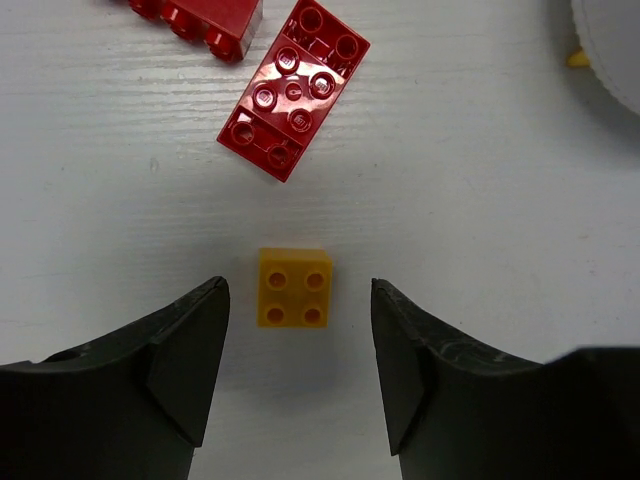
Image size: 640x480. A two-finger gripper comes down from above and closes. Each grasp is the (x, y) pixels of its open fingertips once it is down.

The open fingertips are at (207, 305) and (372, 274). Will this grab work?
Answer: Yes

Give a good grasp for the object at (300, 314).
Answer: [[233, 283], [347, 283]]

